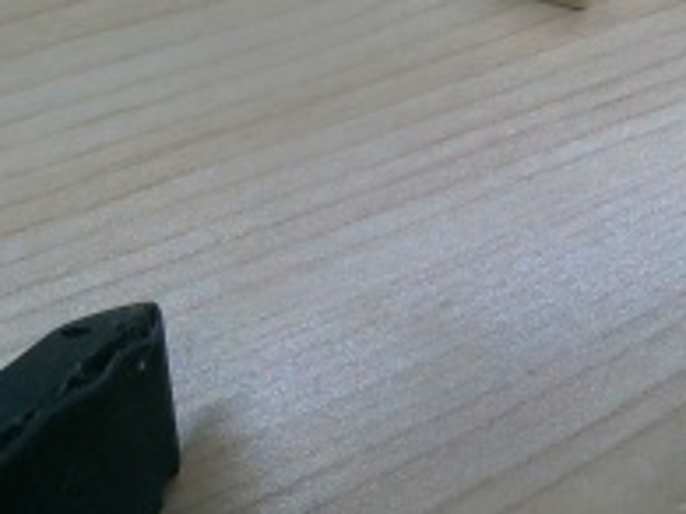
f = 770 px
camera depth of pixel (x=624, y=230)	4.5 inches
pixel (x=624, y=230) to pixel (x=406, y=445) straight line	1.9 inches
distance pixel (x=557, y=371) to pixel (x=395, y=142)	1.8 inches
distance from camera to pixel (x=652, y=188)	4.6 inches
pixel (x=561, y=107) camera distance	5.0 inches
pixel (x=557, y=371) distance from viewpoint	4.1 inches
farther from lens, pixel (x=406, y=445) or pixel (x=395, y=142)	pixel (x=395, y=142)
